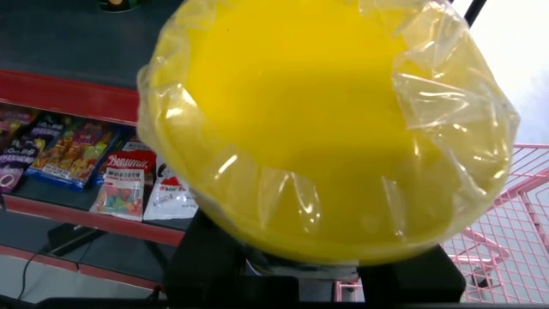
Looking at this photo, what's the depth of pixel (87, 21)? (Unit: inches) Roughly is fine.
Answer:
15in
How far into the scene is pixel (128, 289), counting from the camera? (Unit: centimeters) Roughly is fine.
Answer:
96cm
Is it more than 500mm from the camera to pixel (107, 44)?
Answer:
no
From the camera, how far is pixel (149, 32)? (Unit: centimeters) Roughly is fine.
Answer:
38cm
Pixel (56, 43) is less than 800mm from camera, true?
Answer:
yes
